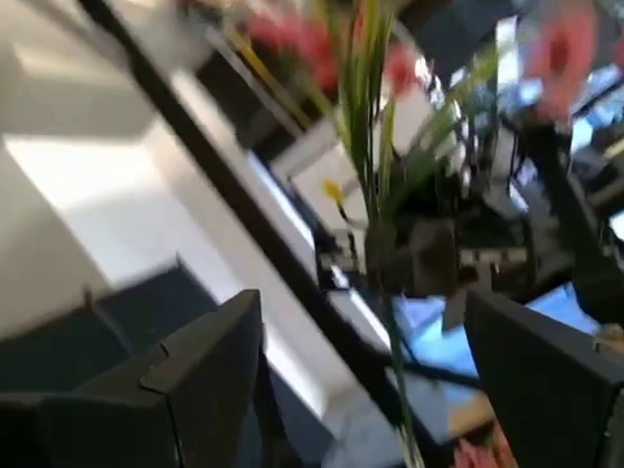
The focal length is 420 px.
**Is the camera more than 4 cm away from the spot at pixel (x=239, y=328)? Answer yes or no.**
yes

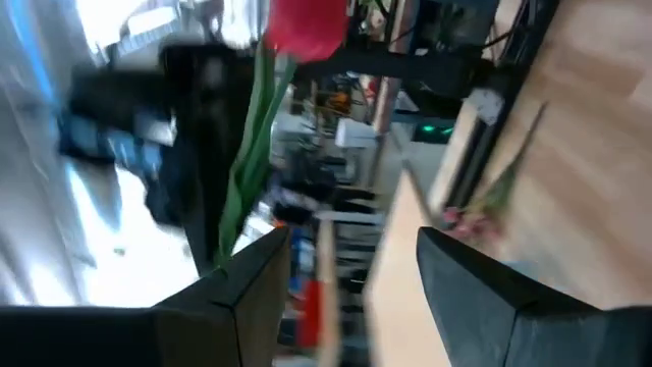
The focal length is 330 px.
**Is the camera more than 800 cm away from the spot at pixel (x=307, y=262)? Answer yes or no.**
no

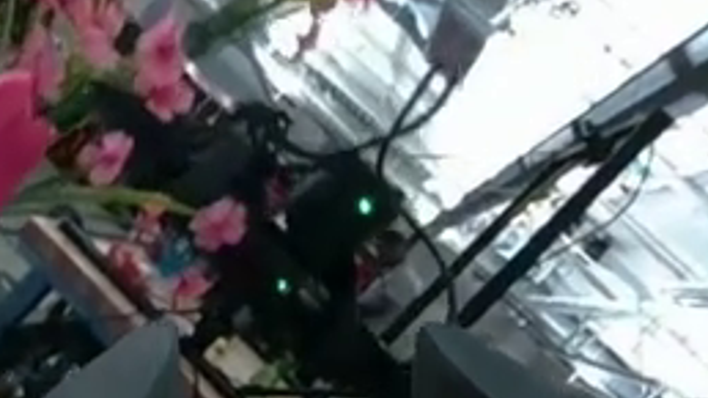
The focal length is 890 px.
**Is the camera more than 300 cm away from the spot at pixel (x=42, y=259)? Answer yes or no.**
no

